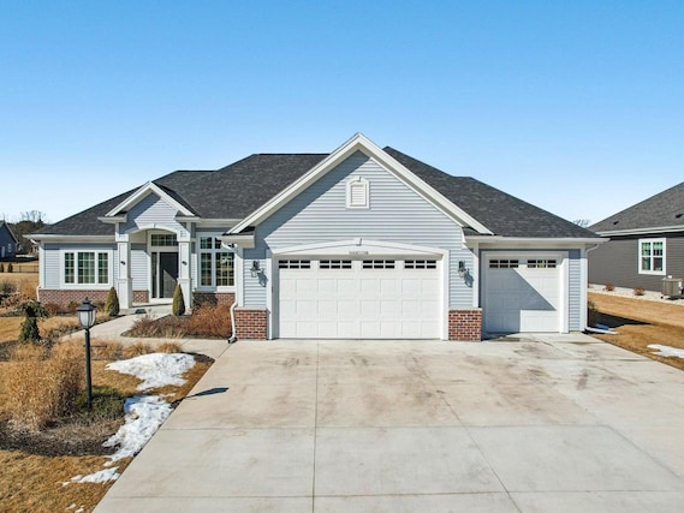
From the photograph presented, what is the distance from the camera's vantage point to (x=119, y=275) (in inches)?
743

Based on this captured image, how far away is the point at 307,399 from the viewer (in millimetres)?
8373

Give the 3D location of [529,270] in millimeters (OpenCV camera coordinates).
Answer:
(5928, 454, 14693)

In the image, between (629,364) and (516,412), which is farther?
(629,364)

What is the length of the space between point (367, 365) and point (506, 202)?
932cm

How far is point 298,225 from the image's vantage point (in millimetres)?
13314

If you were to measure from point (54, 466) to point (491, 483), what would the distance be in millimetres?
5447

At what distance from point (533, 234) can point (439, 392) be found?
769cm

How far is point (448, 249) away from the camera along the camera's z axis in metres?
13.4

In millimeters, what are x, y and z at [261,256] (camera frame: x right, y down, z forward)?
(-2358, -3, 13251)

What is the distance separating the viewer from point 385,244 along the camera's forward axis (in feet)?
43.9

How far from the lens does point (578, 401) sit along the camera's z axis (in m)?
8.44

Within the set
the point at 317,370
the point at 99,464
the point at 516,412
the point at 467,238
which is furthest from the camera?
the point at 467,238

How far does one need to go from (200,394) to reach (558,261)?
38.1ft

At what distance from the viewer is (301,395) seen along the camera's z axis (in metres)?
8.56

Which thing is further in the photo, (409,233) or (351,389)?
(409,233)

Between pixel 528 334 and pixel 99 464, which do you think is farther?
pixel 528 334

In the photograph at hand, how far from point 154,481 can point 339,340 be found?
323 inches

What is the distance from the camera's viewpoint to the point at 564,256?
14.7 metres

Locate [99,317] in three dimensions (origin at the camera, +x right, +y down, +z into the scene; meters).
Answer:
(-9.18, 2.31, 16.93)

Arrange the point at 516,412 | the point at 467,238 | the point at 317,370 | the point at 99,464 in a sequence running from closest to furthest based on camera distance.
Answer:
the point at 99,464 → the point at 516,412 → the point at 317,370 → the point at 467,238

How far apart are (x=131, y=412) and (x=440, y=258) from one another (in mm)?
9162

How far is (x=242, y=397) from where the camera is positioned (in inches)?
333
